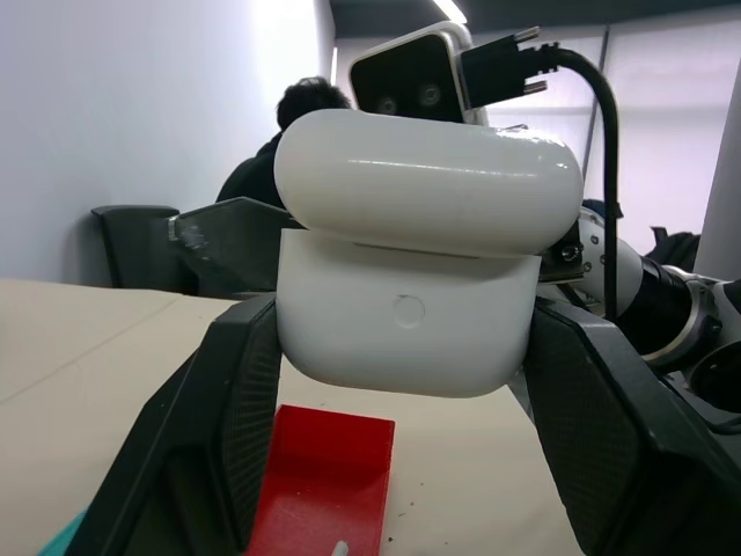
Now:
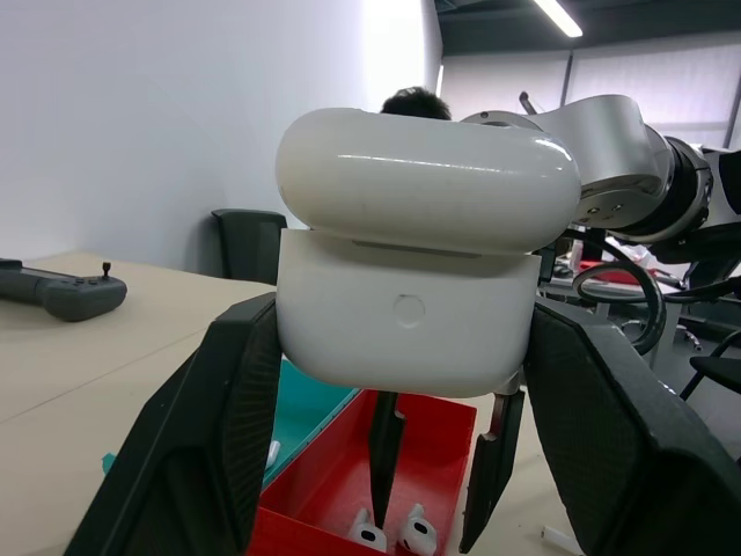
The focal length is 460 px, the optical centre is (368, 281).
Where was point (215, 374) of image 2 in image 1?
on the gripper
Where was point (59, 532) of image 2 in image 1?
out of view
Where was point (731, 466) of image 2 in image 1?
on the gripper
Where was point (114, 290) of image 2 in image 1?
out of view
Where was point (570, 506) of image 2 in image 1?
on the gripper
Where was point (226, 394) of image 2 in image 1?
on the gripper
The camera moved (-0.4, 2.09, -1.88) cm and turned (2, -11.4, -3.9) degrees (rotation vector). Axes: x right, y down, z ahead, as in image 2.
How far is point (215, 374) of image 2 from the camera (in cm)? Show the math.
Match in image 1: it moves with the camera, so can't triangulate
Estimated depth: about 6.8 cm
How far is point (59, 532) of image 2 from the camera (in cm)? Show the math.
Match in image 1: out of view, so can't triangulate
Estimated depth: about 21.8 cm
